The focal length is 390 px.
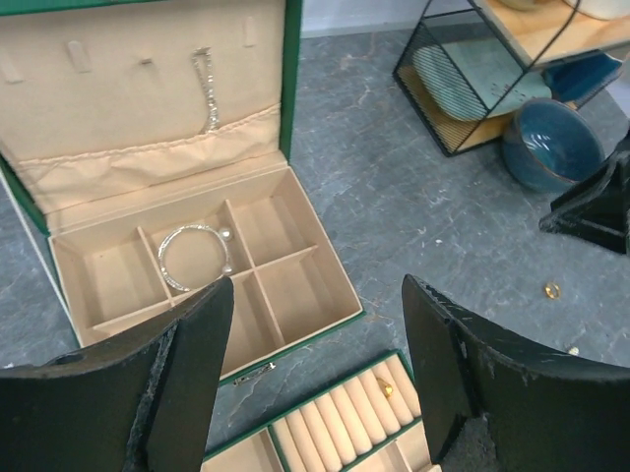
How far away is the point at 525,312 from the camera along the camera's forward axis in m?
0.473

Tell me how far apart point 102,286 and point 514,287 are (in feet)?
1.529

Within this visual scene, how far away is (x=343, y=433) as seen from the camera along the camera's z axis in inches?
13.79

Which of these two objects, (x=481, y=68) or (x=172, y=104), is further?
(x=481, y=68)

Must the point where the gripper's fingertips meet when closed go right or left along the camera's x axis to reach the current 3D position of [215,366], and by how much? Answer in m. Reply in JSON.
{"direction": "left", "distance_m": 0.032}

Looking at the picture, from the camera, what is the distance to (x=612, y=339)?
0.490m

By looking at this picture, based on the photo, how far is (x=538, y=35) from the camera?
16.33 inches

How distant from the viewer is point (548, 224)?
1.194 ft

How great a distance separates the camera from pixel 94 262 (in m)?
0.367

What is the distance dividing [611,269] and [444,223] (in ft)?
0.860

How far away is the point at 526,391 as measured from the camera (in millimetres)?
60

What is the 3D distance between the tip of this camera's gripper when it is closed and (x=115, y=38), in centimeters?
22.2

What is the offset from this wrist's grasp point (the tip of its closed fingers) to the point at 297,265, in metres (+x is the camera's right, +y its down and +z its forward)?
(-0.023, 0.011, 0.268)

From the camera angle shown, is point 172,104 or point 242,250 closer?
point 172,104

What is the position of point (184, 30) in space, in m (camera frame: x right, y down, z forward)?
(-0.095, -0.144, 0.267)

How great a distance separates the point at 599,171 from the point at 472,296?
19.4 centimetres

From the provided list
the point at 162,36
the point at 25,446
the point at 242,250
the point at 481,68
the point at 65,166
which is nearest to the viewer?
the point at 25,446

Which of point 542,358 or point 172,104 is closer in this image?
point 542,358

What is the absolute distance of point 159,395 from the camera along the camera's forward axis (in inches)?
3.22

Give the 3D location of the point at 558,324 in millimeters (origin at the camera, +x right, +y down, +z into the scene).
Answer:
(298, 110, 478)

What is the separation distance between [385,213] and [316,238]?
123 millimetres

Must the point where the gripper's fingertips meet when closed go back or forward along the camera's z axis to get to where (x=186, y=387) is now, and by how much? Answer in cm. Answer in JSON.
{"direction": "back", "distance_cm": 5.1}

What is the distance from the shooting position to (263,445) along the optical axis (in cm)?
34.1

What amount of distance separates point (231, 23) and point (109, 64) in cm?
9.0

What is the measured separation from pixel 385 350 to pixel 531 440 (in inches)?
14.21

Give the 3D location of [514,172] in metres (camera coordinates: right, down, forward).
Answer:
(0.270, -0.090, 0.534)

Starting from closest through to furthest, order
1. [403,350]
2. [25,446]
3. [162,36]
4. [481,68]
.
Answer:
[25,446] → [162,36] → [403,350] → [481,68]
